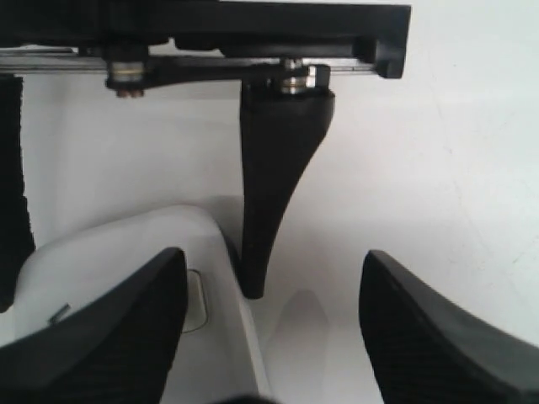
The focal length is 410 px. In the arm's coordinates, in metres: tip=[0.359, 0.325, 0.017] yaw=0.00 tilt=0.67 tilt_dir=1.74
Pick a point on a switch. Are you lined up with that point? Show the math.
Switch: pixel (196, 299)
Spot straight below the gripper: (281, 302)
Offset right in the image ~ -0.023 m
Offset up in the image ~ 0.000 m
Image right, in the arm's axes = (cos(yaw), sin(yaw)) = (cos(0.00), sin(0.00)) = (1.000, 0.000)
Image up, in the arm's axes = (-sin(yaw), cos(yaw)) = (0.000, 1.000)
Move = offset right * image right + offset up * image up = -0.023 * (1.000, 0.000) + 0.000 * (0.000, 1.000) = (-0.023, 0.000) m
Target = tip + move = (0.359, 0.325) + (-0.023, 0.000) = (0.336, 0.325) m
Distance to move = sqrt((-0.023)**2 + 0.000**2) = 0.023 m
Lined up (within 0.02 m)? 0.023 >= 0.02, so no
